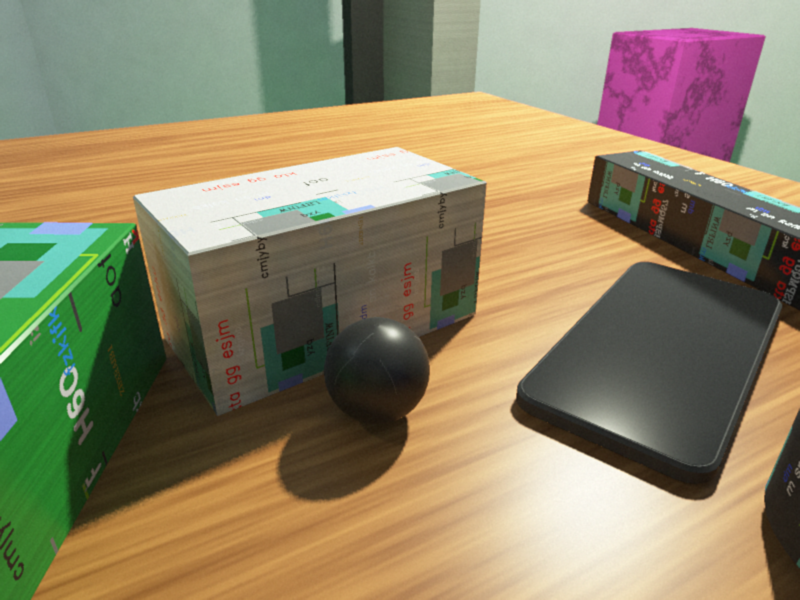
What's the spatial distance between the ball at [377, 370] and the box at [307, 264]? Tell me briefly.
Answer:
Straight line: 51mm.
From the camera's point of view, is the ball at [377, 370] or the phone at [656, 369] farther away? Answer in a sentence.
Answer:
The phone is deeper.
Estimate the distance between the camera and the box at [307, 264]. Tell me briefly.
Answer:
About 224mm.
